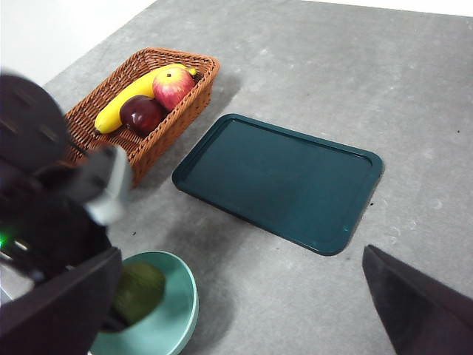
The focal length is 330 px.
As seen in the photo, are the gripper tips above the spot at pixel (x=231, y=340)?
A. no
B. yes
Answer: B
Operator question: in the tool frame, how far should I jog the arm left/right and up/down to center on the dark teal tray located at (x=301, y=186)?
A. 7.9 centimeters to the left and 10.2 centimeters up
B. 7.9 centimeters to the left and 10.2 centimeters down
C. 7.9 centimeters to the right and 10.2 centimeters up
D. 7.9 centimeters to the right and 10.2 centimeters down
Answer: D
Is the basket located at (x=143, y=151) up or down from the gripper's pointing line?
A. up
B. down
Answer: B
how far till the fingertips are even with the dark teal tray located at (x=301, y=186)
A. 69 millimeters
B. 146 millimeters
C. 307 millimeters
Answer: C
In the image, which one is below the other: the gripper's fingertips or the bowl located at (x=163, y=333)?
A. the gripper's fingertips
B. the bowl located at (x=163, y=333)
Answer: B
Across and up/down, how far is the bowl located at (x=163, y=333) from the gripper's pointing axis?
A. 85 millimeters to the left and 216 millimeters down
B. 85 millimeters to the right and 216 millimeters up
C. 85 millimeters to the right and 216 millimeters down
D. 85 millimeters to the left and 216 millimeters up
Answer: A
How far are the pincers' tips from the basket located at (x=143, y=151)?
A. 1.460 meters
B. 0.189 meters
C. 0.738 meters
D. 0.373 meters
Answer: D
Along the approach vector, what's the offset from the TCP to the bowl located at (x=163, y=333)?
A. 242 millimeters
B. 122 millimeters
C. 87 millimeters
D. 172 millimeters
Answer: D
